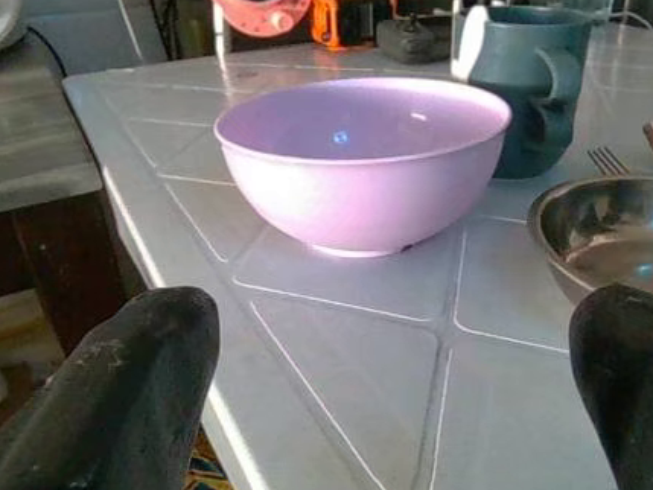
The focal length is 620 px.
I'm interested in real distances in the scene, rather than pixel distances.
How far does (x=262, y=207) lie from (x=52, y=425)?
22.2 cm

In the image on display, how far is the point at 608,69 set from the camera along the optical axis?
64.2 centimetres

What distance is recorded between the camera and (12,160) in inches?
18.12

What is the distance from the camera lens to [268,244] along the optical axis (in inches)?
12.71

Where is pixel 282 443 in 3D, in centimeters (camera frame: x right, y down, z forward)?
(-1.4, 6.5, 19.8)

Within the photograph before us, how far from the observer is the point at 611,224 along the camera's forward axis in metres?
0.289

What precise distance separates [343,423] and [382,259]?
11.1 centimetres

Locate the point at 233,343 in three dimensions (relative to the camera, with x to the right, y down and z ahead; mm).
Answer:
(-37, 40, 249)

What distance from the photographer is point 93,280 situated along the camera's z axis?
0.482m

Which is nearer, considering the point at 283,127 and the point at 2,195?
the point at 283,127

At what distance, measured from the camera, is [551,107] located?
12.75 inches

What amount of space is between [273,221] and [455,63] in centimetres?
15.8

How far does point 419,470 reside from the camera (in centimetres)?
18.3

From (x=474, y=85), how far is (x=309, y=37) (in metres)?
0.487

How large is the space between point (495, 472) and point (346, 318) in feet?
0.317

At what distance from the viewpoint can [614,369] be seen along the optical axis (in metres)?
0.083

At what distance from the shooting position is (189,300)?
0.306ft

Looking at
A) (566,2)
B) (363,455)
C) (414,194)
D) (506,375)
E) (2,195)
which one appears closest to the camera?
(363,455)

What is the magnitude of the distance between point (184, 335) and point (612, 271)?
23.6 centimetres

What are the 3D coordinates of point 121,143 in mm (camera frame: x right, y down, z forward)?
(-157, -77, 487)

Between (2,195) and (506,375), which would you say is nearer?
(506,375)

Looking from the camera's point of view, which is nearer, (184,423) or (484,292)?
(184,423)

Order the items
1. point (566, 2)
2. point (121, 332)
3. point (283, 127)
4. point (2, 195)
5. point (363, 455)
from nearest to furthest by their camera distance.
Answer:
point (121, 332), point (363, 455), point (283, 127), point (2, 195), point (566, 2)
